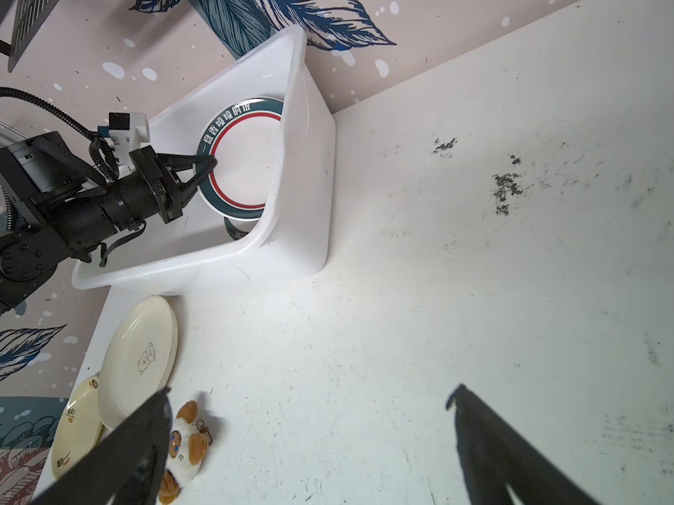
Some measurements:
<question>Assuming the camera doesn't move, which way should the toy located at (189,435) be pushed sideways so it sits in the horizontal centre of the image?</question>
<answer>right</answer>
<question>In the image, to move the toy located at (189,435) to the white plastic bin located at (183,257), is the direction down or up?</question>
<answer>up</answer>
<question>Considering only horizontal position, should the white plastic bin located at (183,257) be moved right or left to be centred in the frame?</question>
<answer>right</answer>
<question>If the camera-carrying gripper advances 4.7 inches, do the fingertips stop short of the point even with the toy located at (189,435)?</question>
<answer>yes</answer>
